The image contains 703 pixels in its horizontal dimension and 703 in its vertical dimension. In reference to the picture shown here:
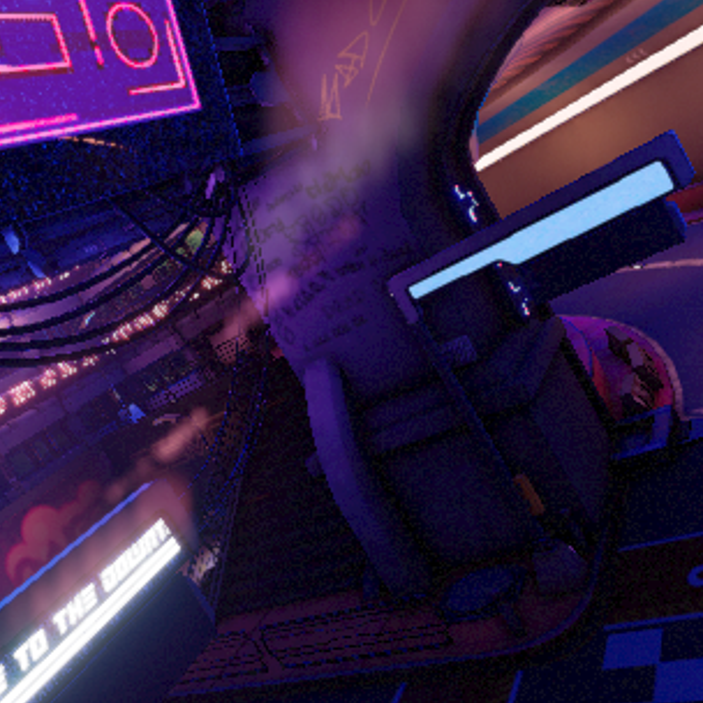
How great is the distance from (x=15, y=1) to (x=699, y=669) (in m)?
14.0

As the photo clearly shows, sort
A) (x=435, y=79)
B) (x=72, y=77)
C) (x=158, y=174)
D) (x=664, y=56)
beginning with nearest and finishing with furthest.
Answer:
(x=72, y=77), (x=158, y=174), (x=435, y=79), (x=664, y=56)

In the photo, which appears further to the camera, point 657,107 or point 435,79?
point 657,107

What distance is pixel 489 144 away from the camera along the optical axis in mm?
53669

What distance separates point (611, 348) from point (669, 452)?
384 inches

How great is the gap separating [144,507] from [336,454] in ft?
35.7

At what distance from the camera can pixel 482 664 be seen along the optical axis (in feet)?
49.6

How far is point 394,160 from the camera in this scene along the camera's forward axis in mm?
16517

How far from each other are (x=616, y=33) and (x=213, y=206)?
108 ft

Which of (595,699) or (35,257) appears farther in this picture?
(595,699)

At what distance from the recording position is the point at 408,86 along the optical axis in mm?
15883

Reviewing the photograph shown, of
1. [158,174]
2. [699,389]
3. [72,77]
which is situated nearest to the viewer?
[72,77]

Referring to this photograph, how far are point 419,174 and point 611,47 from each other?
29491 mm

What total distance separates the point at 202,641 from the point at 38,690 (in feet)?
6.22

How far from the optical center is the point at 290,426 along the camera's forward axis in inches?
1063

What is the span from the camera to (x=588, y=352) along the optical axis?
25.8 m

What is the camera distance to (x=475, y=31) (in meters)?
17.5

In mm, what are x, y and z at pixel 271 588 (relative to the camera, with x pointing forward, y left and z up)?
(22681, 2592, -7404)

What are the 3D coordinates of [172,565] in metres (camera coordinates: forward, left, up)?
(7.42, 1.89, -2.24)

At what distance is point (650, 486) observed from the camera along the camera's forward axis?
18765 millimetres

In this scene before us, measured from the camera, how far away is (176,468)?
34294 mm

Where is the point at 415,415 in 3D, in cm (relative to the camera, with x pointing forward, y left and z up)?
(1803, -135, -154)
